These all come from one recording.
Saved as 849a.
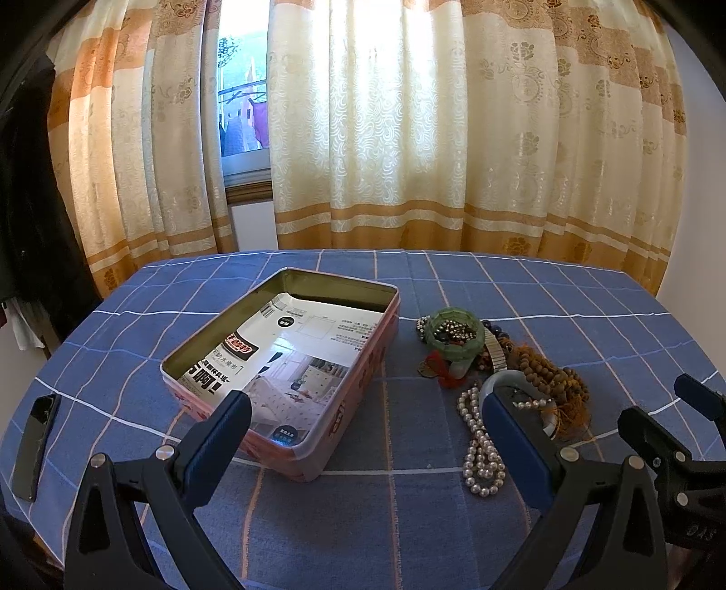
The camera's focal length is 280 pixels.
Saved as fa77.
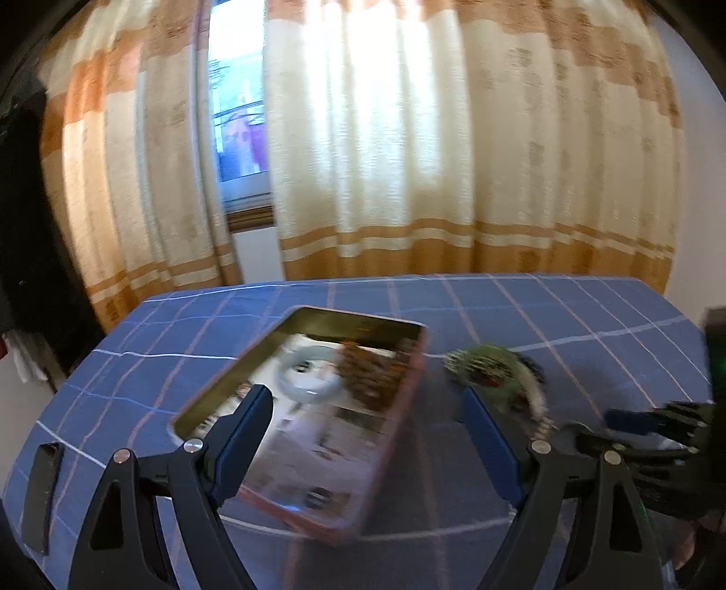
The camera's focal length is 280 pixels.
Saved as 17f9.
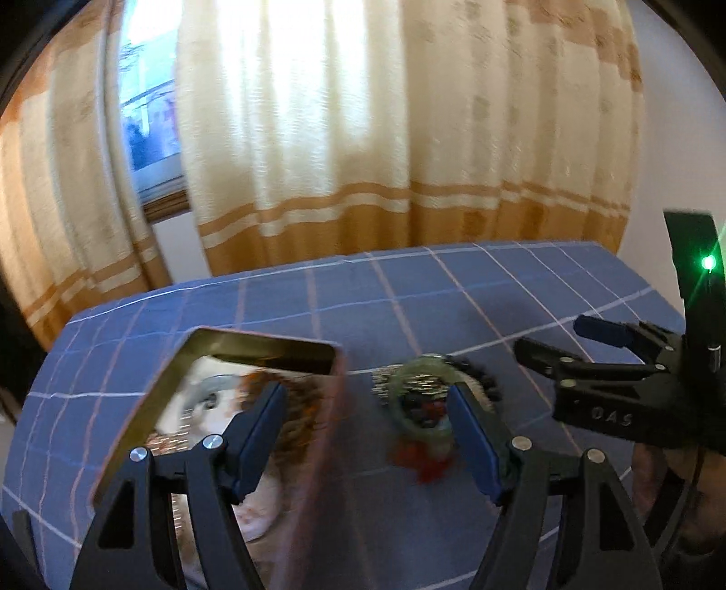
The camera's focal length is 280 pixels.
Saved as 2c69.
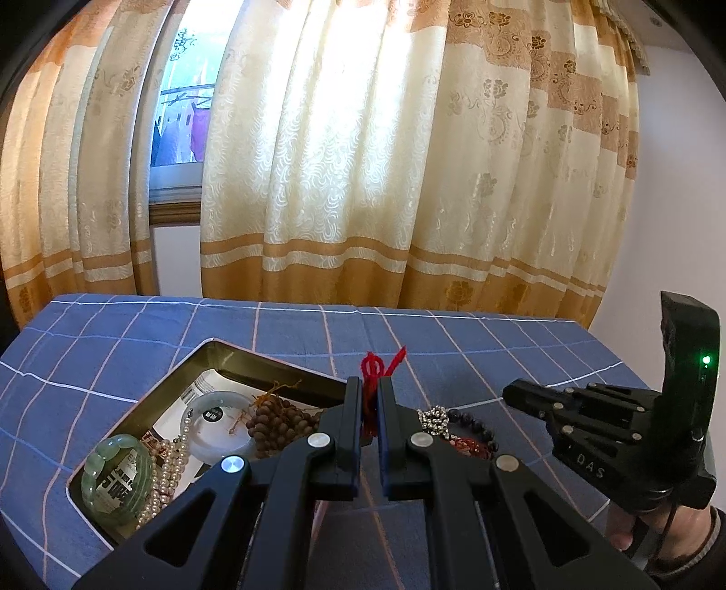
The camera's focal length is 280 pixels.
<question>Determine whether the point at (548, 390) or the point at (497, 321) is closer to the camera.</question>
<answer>the point at (548, 390)</answer>
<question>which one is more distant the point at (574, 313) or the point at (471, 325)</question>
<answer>the point at (574, 313)</answer>
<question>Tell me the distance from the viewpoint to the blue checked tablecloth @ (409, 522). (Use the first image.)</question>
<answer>5.4 inches</answer>
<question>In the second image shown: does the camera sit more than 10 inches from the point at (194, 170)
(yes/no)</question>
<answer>yes</answer>
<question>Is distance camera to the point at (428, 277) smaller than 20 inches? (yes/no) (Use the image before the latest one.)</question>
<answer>yes</answer>
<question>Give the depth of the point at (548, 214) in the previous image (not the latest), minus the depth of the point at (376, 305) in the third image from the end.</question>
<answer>18.0 inches</answer>
